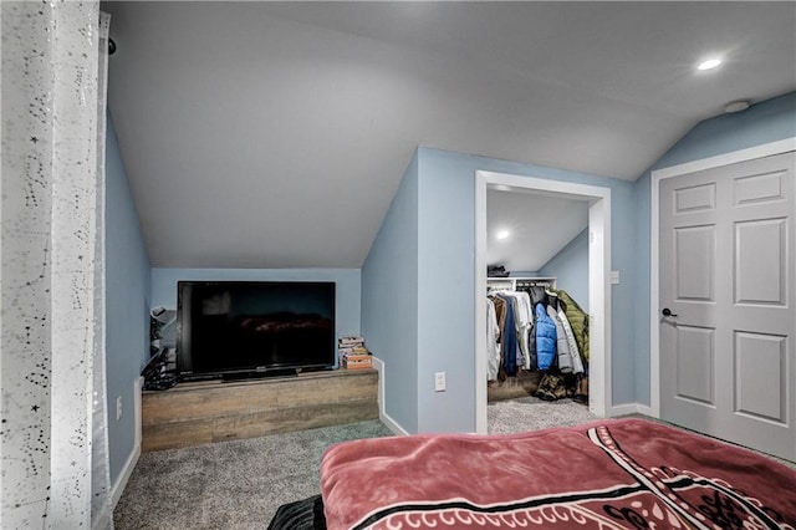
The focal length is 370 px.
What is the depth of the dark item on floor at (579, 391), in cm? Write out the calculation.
Endpoints: (581, 375), (581, 404)
True span ≈ 28.4 cm
Span in the image = 404 - 375 = 29 px
Distance = focal length × true span / span in the image = 370 × 28.4 / 29 = 362.3 cm
